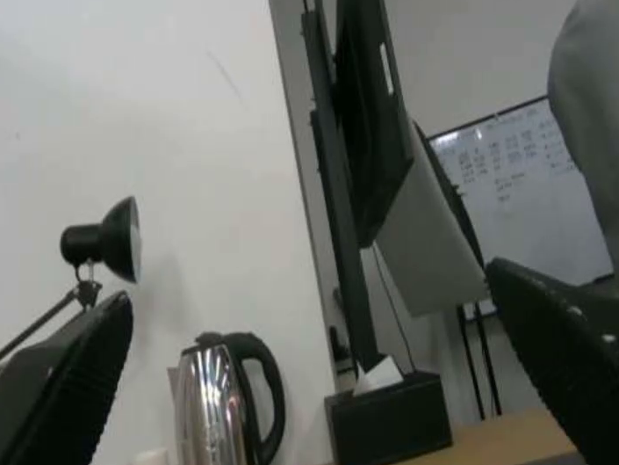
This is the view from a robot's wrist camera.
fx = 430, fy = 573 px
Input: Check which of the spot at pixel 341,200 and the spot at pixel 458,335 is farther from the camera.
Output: the spot at pixel 458,335
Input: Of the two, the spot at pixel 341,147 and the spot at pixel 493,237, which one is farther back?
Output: the spot at pixel 493,237
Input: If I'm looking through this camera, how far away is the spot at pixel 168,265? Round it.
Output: 90 centimetres
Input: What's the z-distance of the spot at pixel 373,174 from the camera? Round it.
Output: 96 centimetres
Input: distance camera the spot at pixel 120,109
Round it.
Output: 95 centimetres
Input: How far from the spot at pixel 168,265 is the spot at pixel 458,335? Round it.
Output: 255 centimetres
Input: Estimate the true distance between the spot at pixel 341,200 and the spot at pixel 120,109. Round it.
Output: 54 centimetres
